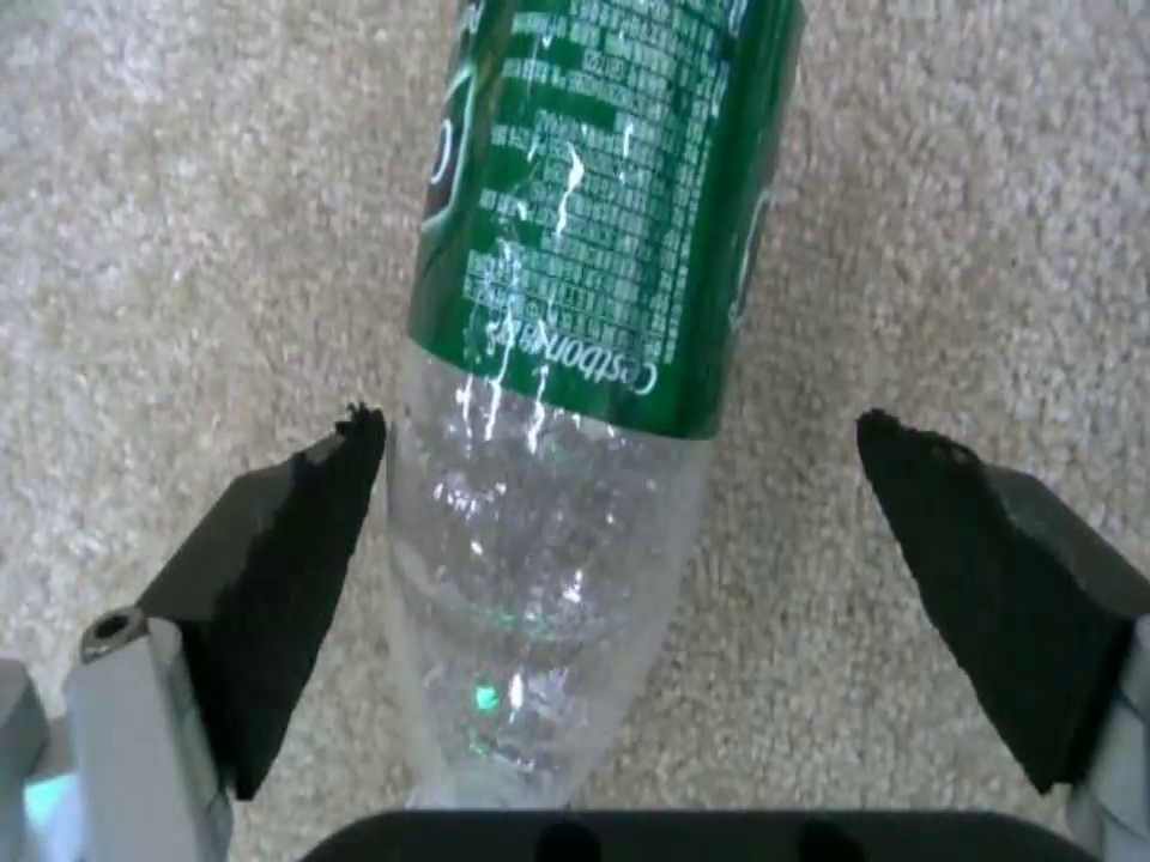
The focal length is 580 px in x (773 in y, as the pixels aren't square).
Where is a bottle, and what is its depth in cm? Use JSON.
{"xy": [575, 396], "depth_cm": 8.9}
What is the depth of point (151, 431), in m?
0.15
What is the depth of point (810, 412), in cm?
13.8
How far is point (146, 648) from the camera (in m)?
0.07
